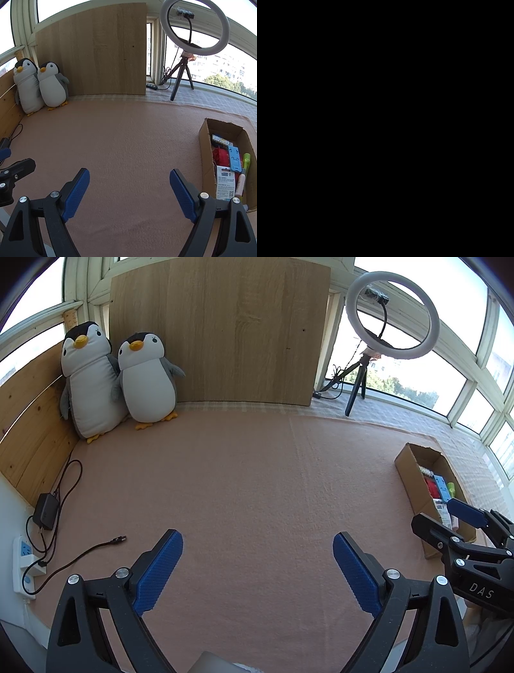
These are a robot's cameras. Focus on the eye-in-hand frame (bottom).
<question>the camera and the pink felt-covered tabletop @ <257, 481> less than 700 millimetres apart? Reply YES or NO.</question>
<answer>YES.</answer>
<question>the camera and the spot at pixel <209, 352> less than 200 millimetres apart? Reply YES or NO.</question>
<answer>NO.</answer>
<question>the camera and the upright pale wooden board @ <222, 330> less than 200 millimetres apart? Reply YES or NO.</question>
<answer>NO.</answer>
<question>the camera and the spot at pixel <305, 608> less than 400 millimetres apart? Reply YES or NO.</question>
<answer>YES.</answer>
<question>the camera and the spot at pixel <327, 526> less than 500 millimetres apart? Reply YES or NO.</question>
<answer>YES.</answer>
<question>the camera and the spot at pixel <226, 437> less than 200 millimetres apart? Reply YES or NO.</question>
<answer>NO.</answer>
